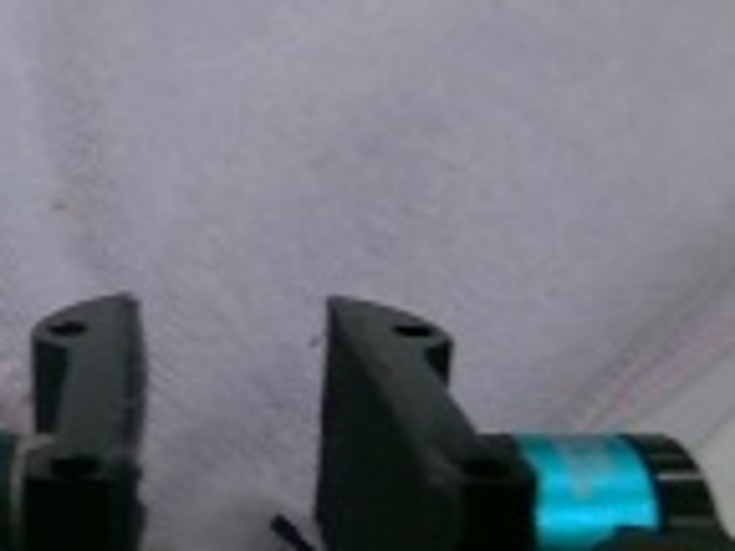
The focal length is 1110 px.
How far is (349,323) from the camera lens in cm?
9.8

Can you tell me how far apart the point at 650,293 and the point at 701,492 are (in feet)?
0.269

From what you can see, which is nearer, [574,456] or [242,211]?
[574,456]

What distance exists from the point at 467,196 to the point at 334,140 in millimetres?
20

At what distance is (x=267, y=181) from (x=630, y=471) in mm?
72

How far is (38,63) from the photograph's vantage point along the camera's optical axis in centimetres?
14.6

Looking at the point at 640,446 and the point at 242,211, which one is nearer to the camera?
the point at 640,446

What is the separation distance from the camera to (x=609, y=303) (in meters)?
0.159

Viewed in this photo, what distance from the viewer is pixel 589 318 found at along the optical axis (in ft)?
0.504

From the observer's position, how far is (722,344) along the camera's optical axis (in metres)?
0.176

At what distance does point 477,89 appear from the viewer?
0.178 meters

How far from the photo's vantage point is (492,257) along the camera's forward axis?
15.3cm

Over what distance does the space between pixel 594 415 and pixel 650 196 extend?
0.046m

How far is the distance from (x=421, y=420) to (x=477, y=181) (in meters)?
0.086

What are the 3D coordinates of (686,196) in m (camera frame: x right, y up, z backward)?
(0.047, 0.012, -0.183)

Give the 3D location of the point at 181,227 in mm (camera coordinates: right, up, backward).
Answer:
(-22, 6, -132)

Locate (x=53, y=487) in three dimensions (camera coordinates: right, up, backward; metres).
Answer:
(-0.020, -0.014, -0.070)

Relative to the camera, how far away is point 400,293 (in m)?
0.140

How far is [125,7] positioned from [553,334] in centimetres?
7.7

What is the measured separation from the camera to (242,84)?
161 millimetres
